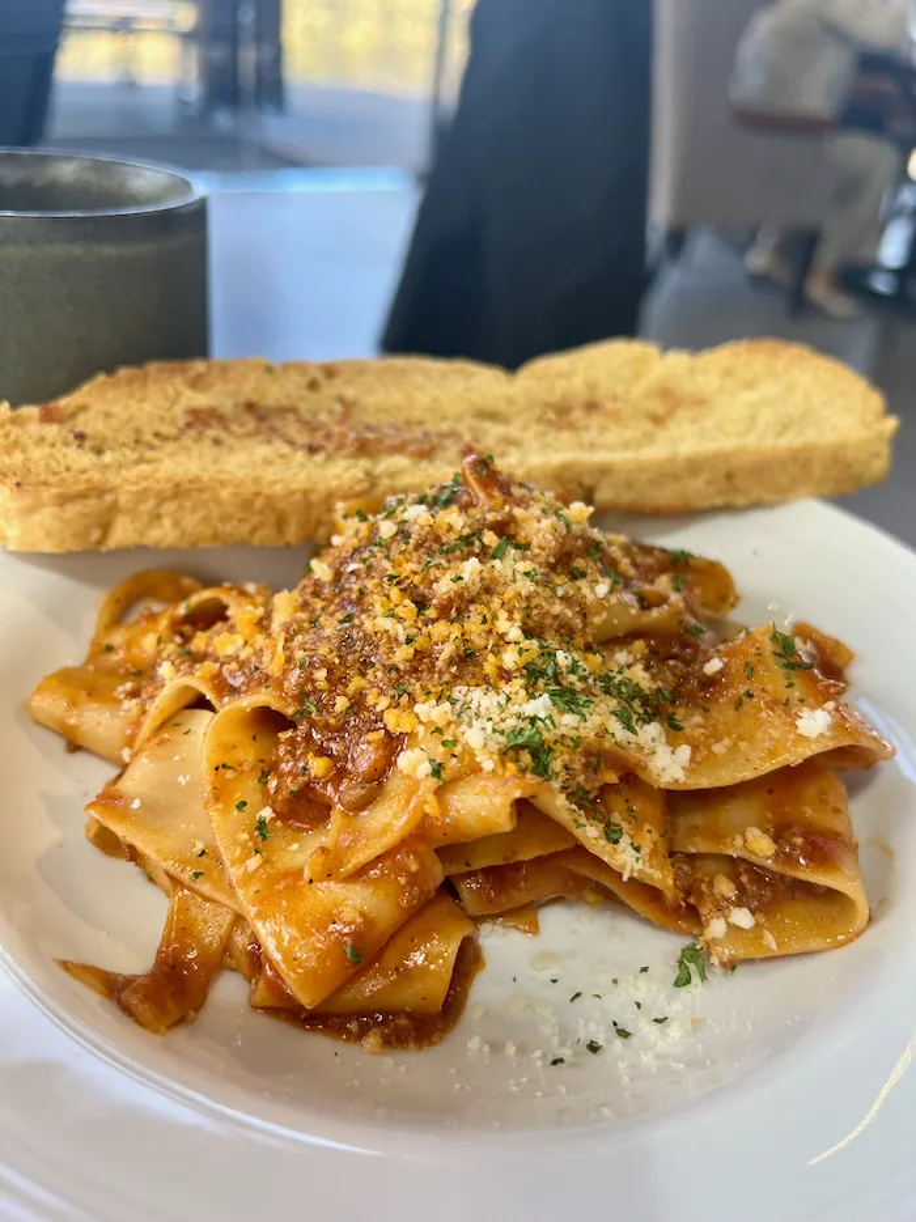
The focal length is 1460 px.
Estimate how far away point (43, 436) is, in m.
0.342
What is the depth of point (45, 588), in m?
0.333
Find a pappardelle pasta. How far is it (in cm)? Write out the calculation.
Location: (461, 758)
Edges: (35, 718), (880, 738)
Apparent size = √((880 − 35)² + (738 − 718)²) = 845 px
Actual size ≈ 18.0 cm
Depth = focal length × actual size / apparent size = 1460 × 18.0 / 845 = 31.1 cm
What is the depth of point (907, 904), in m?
0.307
